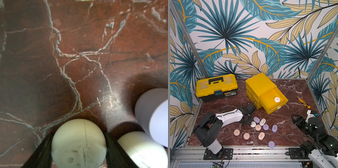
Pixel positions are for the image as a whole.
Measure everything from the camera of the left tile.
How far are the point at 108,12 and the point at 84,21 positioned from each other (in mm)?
19

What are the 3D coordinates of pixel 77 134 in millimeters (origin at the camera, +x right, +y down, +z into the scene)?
(-6, 39, 78)

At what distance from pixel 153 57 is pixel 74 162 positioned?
106 mm

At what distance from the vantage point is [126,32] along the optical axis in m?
0.08

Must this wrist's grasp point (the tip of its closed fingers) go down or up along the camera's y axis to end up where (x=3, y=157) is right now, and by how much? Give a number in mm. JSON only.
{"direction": "down", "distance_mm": 24}

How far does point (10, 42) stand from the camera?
7.2 cm

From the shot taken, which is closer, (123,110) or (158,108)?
(158,108)

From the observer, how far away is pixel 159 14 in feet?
0.25

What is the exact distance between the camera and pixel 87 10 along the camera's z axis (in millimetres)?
72

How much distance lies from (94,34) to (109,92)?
0.162ft

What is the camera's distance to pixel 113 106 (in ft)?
0.30

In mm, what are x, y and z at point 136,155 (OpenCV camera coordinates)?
(44, 57, 83)

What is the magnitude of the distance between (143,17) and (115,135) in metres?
0.10

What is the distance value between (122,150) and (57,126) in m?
0.06

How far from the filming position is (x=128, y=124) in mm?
99

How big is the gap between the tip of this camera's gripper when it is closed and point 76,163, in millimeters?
22

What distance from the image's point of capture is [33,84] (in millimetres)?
82

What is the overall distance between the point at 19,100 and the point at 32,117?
0.02m

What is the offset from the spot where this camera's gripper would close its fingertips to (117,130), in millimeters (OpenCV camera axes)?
(40, -4, 4)

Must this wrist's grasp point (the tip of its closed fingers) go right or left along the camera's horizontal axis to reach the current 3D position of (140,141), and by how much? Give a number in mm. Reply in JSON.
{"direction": "right", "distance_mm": 54}

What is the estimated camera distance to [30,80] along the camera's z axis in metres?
0.08

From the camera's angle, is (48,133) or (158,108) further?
(48,133)

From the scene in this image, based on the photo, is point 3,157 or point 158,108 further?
point 3,157

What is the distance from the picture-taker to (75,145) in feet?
0.25

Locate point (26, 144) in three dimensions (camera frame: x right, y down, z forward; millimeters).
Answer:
(-60, 59, 95)
